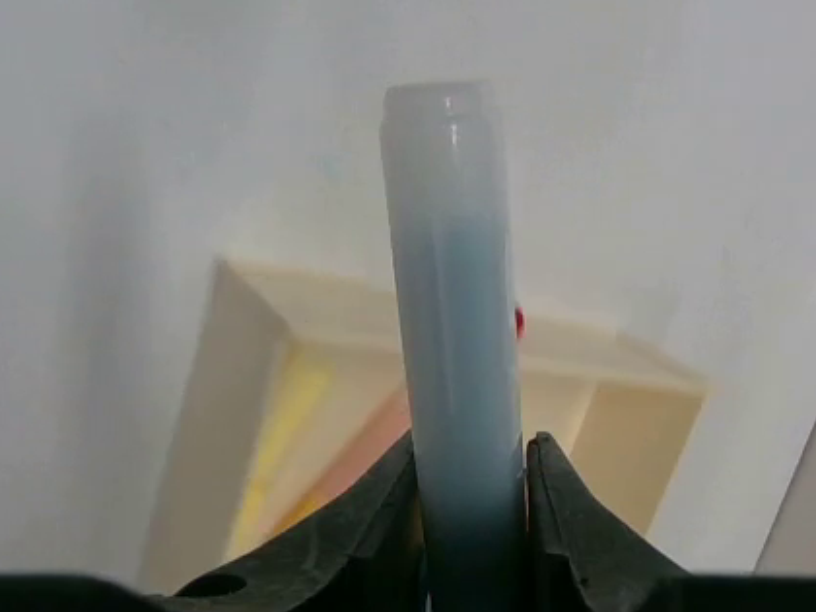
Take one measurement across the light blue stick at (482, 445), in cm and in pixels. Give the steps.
True span ≈ 1.6 cm
Opposite edges: (414, 451), (521, 443)
Span in the image = √((521 − 414)² + (451 − 443)²) = 107 px
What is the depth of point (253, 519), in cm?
32.9
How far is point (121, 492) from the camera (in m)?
0.293
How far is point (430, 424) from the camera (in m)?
0.108
